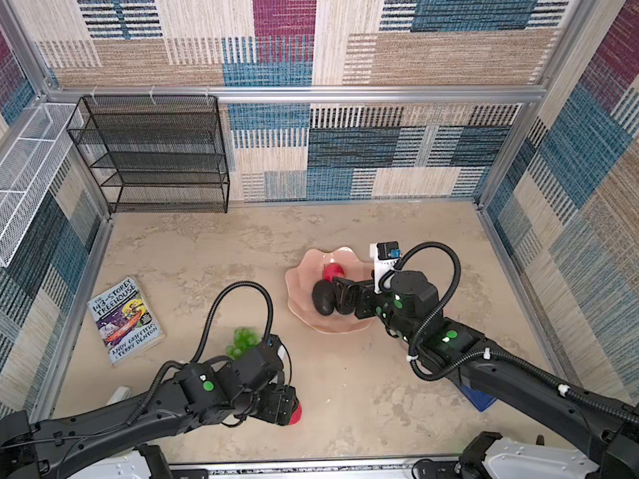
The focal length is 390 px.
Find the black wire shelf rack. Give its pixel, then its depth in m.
(148, 154), 1.129 m
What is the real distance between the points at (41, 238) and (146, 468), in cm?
60.1
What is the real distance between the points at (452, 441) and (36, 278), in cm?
98.3
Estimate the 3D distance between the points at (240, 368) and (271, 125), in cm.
68.7
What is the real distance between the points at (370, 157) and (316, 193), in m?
0.20
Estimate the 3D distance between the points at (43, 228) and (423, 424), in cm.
97.5
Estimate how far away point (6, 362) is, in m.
0.82
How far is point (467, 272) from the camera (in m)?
1.07
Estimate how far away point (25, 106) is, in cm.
90.0
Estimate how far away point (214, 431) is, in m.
0.82
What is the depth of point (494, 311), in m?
0.99
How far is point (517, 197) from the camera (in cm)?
110.6
